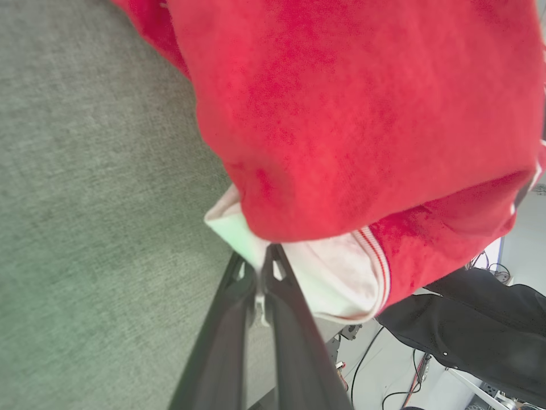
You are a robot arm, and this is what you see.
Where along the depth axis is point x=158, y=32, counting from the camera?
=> 8.2 centimeters.
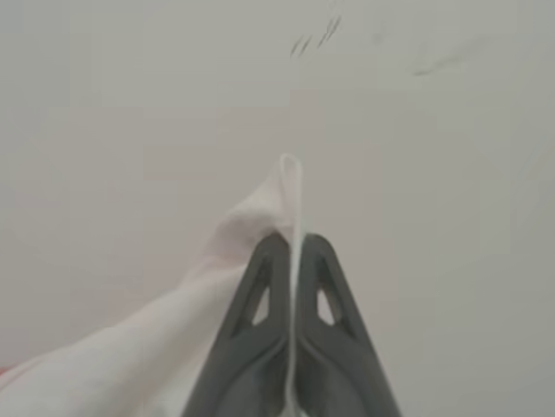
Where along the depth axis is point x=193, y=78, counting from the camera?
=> 44.1 centimeters.
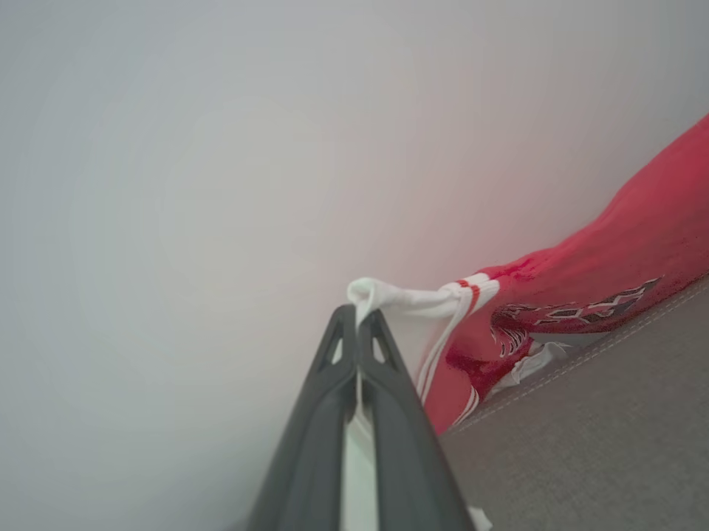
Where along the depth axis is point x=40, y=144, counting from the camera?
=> 19.8 centimeters.
